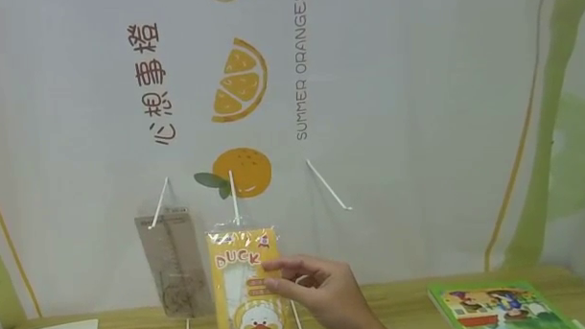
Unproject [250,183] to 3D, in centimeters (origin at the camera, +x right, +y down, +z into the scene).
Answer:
(-6.8, 3.4, 74.6)

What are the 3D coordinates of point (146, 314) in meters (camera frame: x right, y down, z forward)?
(-0.270, 0.315, 0.795)

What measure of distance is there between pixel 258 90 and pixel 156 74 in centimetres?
15.2

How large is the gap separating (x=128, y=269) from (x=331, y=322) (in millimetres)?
471

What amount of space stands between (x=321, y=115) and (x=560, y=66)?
322 mm

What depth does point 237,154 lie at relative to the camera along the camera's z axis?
0.718 m

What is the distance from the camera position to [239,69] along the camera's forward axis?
64.5 centimetres

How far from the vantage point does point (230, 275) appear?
514 millimetres

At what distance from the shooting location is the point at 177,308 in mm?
687

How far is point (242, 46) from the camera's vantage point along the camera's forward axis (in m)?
0.635

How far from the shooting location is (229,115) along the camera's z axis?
676mm

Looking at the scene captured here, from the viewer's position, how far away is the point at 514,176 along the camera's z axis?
78.1 cm

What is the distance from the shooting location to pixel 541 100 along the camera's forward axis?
73.2cm

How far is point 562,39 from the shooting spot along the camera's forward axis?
2.343 feet

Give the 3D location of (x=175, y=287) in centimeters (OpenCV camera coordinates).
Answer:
(-17.7, 21.2, 66.5)

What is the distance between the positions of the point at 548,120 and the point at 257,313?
53.7 centimetres
